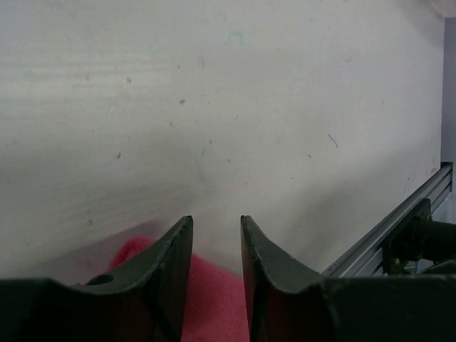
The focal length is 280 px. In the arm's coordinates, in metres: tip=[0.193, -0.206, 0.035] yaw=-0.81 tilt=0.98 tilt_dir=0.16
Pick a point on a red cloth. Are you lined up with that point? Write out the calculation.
Red cloth: pixel (216, 313)
Where the gripper would land if it went straight down: (184, 208)
Offset right in the picture ≈ 0.001 m
Offset up in the picture ≈ -0.054 m
Picture right, in the arm's axes = (cos(yaw), sin(yaw)) = (cos(-0.81), sin(-0.81)) = (0.689, -0.724)
Picture up, in the arm's axes = (-sin(yaw), cos(yaw)) = (0.724, 0.689)
Move = offset right × picture right + offset up × picture up = 0.001 × (0.689, -0.724) + (-0.054) × (0.724, 0.689) = (-0.038, -0.038) m
Target = tip + move = (0.193, -0.206) + (-0.038, -0.038) = (0.155, -0.244) m
Distance to move = √((-0.038)² + (-0.038)²) = 0.054 m
Lined up (within 0.02 m)? 0.054 ≥ 0.02, so no
